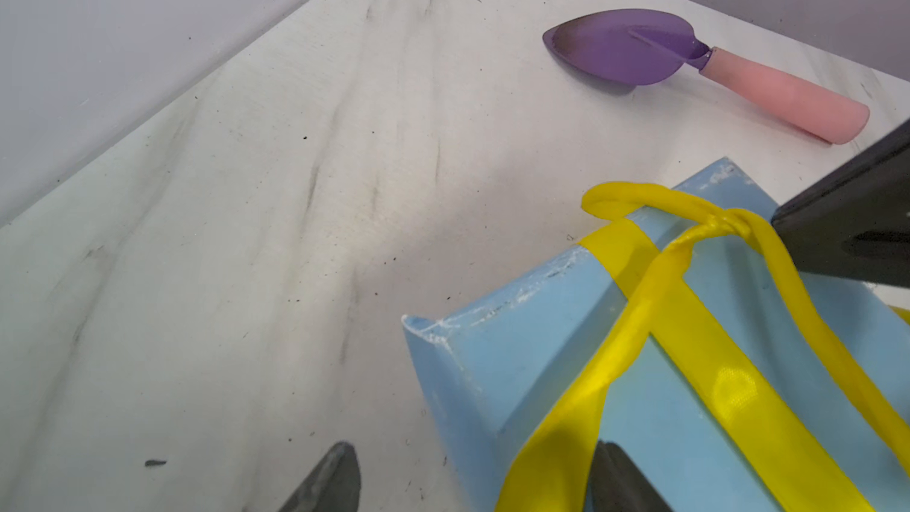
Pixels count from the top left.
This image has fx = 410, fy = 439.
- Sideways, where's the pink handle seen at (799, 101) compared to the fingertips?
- Right by 20 cm.
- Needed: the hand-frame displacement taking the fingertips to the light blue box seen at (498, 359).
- Right by 0 cm, up by 1 cm, forward by 2 cm.
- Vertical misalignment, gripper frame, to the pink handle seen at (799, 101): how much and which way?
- Up by 4 cm.
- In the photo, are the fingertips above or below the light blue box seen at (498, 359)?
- Below.
